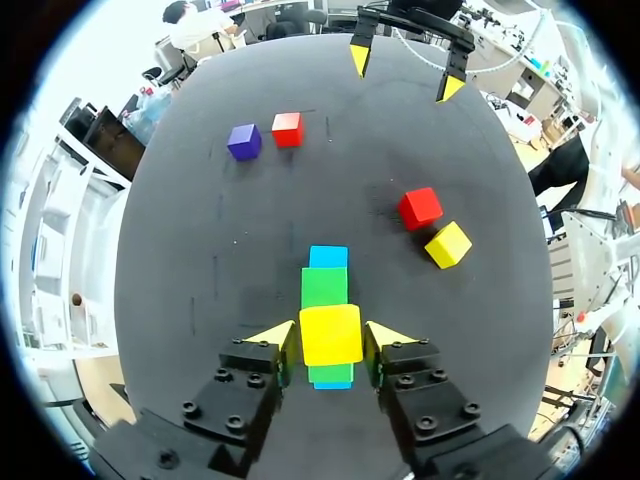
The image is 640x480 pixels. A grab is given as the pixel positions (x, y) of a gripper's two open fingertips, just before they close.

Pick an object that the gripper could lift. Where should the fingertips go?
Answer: [[386, 219], [443, 208]]

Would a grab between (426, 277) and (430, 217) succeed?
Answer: No

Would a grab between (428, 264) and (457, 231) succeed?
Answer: Yes

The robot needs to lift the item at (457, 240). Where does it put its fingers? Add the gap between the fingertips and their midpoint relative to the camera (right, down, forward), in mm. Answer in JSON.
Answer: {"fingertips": [[419, 273], [465, 228]], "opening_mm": 80, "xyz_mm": [118, 4, 193]}

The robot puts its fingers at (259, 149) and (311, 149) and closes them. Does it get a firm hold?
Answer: No

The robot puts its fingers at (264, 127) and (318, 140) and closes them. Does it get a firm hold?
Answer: Yes

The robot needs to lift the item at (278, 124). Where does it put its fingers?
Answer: [[269, 135], [311, 132]]

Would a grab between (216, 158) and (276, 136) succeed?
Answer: No

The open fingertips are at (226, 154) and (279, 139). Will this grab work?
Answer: No

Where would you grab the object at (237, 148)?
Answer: [[226, 152], [268, 144]]

